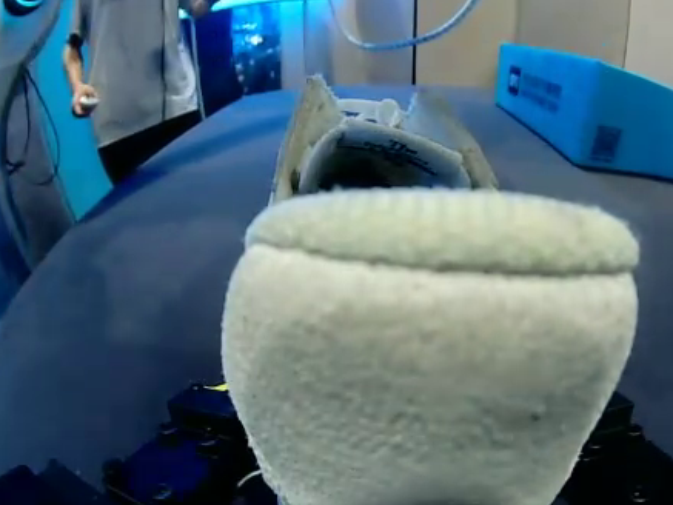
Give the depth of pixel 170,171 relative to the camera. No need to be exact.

0.41 metres

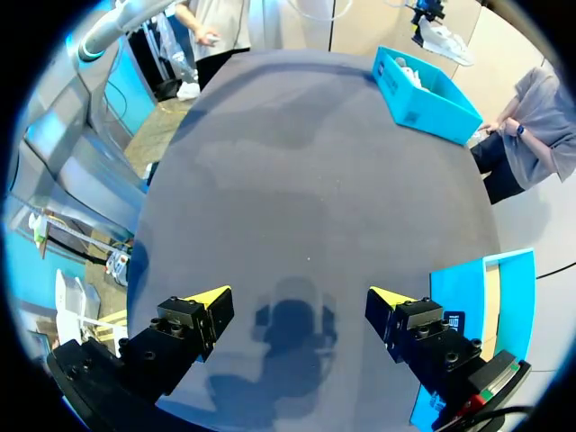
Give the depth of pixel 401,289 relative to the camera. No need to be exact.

0.29 metres

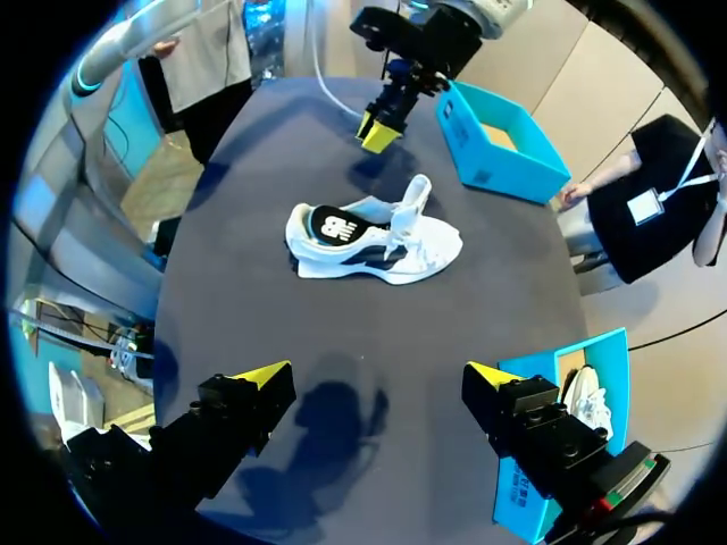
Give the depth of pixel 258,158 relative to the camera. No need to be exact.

0.46 metres

